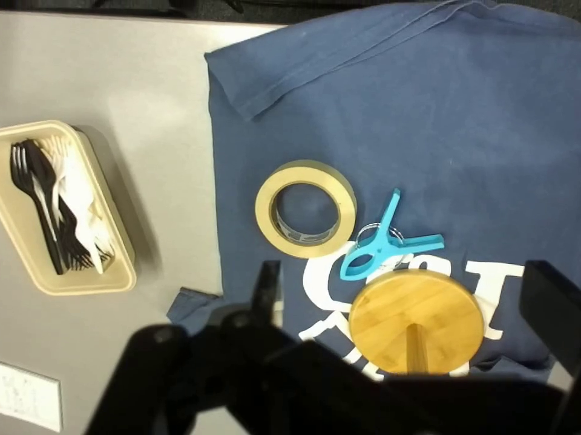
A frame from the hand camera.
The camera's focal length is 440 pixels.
Q1. Of the cream-white masking tape or the turquoise clip, which one would someone be wrong to call the one on the left in this photo?
A1. the turquoise clip

Q2. Should the operator aim the camera further left or right to push the blue T-shirt at column 469, row 133 out of the frame sooner?
A2. left

Q3. Which side of the cream-white masking tape, right or left as the camera sees it, would you poke so that it slides closer to the turquoise clip?
A3. left

Q4. Turned upside down by a half turn, would the image show the blue T-shirt at column 469, row 133 in its left half?
A4. yes

